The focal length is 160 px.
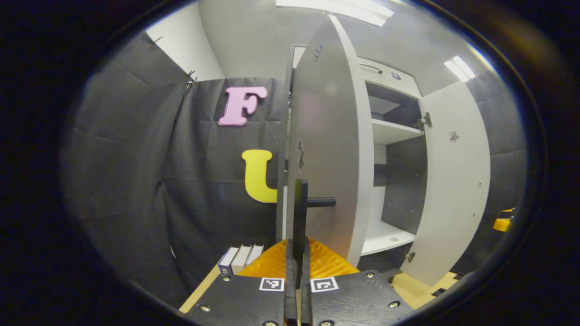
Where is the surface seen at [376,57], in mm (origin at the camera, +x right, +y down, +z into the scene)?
(346, -491, 404)

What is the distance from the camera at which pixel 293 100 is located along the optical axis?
0.349m

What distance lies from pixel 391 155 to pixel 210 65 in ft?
7.725

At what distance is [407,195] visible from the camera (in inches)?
19.39

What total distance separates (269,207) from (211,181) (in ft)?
1.231

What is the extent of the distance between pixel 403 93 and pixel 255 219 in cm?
99.5

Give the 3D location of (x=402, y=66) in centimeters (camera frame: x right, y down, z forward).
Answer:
(47.2, -47.1, 38.4)

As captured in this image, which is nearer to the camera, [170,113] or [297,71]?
[297,71]

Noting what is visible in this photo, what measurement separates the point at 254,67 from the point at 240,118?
179.3 centimetres

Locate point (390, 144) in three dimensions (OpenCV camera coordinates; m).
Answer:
(0.480, -0.103, 0.616)

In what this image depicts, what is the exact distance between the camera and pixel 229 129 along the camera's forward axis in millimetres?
838

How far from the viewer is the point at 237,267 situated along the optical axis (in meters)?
0.366

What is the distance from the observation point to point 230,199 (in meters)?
0.789

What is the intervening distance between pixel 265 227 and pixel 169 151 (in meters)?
0.785

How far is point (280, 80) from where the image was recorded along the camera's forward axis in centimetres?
92.4

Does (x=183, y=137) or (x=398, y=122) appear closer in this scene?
(x=398, y=122)

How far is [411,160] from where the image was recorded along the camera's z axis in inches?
18.99

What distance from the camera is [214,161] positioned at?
2.625 ft

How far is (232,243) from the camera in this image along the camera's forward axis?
0.786 m

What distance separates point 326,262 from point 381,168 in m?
0.697

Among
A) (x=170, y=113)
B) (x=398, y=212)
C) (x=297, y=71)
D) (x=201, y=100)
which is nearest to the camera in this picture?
(x=297, y=71)

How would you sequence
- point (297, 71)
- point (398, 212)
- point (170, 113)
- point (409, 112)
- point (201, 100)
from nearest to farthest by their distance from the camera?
point (297, 71)
point (409, 112)
point (398, 212)
point (170, 113)
point (201, 100)

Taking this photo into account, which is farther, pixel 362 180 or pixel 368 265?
pixel 368 265
